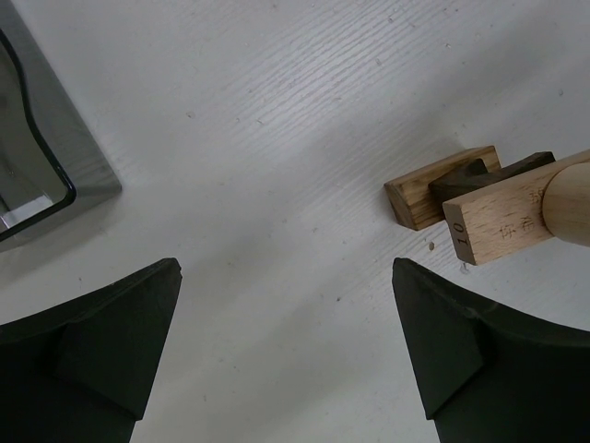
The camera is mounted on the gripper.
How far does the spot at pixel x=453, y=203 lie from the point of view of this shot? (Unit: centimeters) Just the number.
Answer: 13.3
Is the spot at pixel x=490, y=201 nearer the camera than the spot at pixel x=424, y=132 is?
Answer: Yes
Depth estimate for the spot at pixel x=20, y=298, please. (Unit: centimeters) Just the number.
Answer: 21.9
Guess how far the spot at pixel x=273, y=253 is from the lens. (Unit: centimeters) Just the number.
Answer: 22.9
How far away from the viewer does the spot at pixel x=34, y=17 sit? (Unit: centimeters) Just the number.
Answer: 20.0
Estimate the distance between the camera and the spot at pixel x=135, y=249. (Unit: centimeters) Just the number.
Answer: 22.1
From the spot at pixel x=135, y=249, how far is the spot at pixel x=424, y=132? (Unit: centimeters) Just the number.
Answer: 19.5
